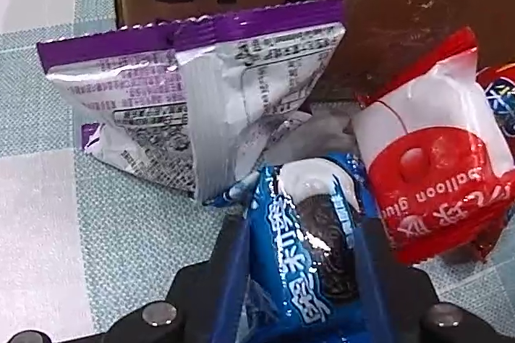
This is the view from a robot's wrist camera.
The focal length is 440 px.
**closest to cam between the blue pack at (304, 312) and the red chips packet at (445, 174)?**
the blue pack

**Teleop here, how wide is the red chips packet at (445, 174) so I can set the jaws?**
~5.2 centimeters

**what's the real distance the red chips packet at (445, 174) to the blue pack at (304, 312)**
~6.8 centimeters

